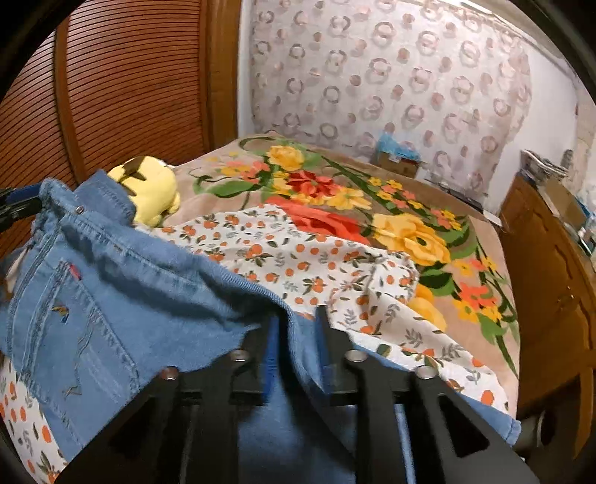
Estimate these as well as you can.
Quick one: how much further out is the point at x=323, y=143 than the point at x=343, y=64?

About 0.476 m.

the depth at the white orange-print sheet at x=298, y=253?

About 0.521 m.

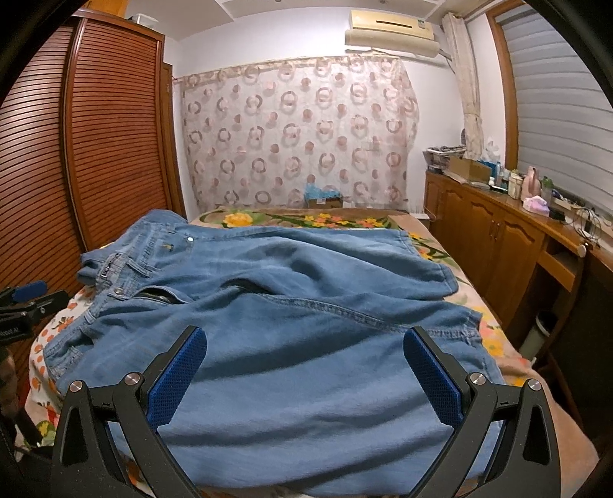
Quick one: how much further out is the point at x=359, y=176 than the cabinet run at x=498, y=230?

About 1.049 m.

the depth at the point at x=360, y=182?

About 2.004 m.

